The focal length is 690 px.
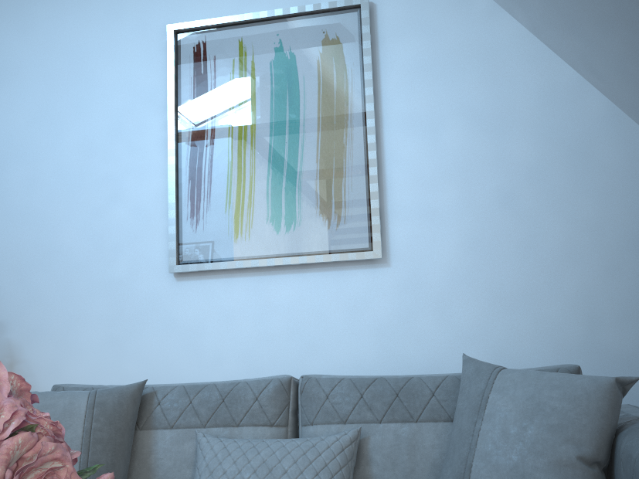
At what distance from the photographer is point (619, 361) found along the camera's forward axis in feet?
8.72

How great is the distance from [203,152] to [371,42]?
2.96 ft

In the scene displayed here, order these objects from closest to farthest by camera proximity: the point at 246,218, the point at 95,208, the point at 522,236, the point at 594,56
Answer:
the point at 594,56 < the point at 522,236 < the point at 246,218 < the point at 95,208

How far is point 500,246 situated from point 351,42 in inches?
44.1

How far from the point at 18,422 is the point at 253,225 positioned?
2.62m

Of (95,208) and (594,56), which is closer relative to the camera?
(594,56)

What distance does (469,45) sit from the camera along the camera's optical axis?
118 inches

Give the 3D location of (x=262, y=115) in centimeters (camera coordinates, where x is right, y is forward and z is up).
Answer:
(-26, 312, 56)

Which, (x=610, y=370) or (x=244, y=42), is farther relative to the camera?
(x=244, y=42)

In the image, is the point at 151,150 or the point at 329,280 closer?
the point at 329,280

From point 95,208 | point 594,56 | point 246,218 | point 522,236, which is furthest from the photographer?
point 95,208

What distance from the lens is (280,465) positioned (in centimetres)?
202

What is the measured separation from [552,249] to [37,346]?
2.36 metres

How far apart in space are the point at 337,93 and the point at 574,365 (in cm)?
157

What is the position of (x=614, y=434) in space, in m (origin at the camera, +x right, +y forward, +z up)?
(0.79, 1.80, -0.52)

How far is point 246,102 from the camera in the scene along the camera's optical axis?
10.3 feet

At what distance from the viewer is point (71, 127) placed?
11.1 ft

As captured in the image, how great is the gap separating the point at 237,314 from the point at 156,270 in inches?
17.4

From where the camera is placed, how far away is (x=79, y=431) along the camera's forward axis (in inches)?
84.7

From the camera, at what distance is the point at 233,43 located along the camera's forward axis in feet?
10.5

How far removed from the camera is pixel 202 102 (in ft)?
10.5

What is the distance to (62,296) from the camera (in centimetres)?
324

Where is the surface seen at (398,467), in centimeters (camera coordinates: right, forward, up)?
(25, 210, -71)
